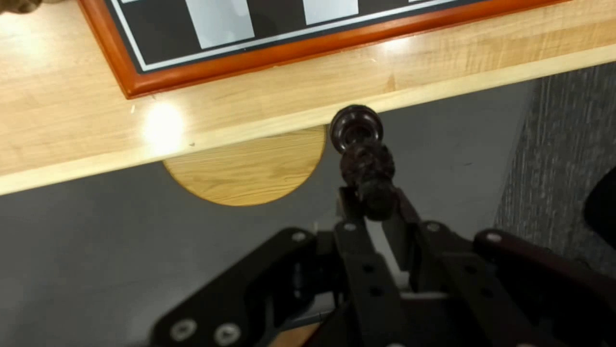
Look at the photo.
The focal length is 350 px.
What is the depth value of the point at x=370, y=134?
Close to 18.6cm.

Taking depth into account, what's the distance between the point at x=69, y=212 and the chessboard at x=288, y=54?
About 153.7cm, straight-line.

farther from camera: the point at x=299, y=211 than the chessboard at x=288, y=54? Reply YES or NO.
YES

